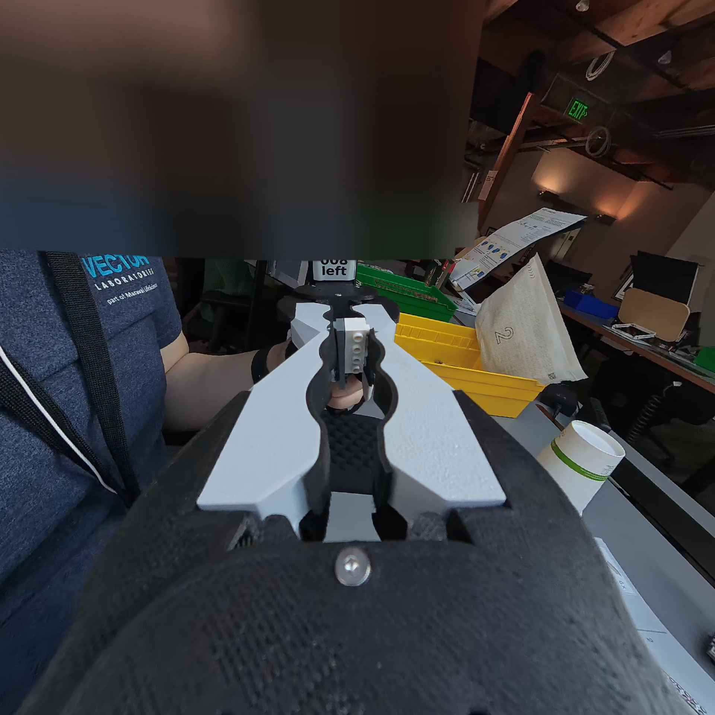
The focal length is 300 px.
The surface at [629, 309] is how far from the camera?

1.875 m.

Of the white paper bag at [522, 333] and the paper cup at [580, 460], which is a longer way from the camera?

The white paper bag.

Is the surface at [10, 632] more in the foreground than the surface at [250, 533]? Write 1 for yes and 0 for no.

0

